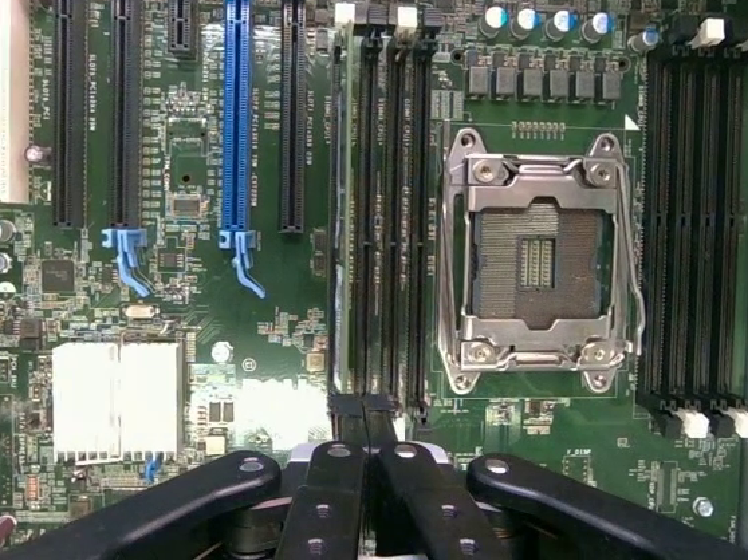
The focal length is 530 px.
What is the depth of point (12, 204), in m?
0.196
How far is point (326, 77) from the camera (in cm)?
20.2
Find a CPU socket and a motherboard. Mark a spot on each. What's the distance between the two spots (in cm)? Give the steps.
CPU socket: pixel (544, 276), depth ≈ 20.6 cm
Motherboard: pixel (250, 169), depth ≈ 19.9 cm
Gap across the image ≈ 12.1 cm
Depth gap = 20.6 − 19.9 = 0.7 cm
Total distance = √(gap across the image² + depth gap²) = √(12.1² + 0.7²) = 12.1 cm
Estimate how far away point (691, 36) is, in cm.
19.3
